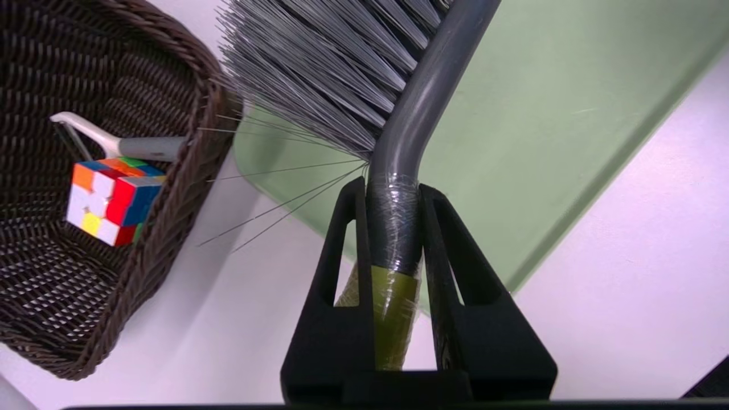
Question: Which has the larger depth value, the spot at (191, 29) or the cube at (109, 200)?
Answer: spot at (191, 29)

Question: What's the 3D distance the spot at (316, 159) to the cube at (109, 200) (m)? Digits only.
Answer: 0.169

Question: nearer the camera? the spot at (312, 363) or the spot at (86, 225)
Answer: spot at (312, 363)

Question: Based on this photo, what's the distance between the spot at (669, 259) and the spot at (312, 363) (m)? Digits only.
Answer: 0.299

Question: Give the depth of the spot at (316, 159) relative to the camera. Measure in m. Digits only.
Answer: 0.321

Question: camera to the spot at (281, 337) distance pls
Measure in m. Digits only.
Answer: 0.359

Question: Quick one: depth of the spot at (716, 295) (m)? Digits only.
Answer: 0.258

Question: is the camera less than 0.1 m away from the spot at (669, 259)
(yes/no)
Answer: no

